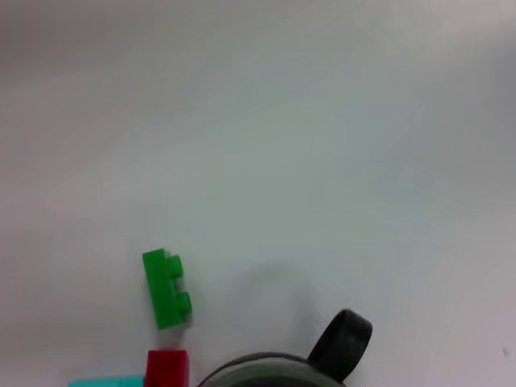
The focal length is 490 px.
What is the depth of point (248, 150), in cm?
22.7
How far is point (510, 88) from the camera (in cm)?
22.5
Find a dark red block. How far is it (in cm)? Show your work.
Location: (167, 366)
Edge pixels: (147, 368), (188, 368)
Size in the image = 188 − 147 = 41 px
Real size ≈ 1.6 cm
Depth = focal length × real size ÷ size in the image = 490 × 1.6 ÷ 41 = 19.1 cm
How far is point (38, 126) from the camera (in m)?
0.24
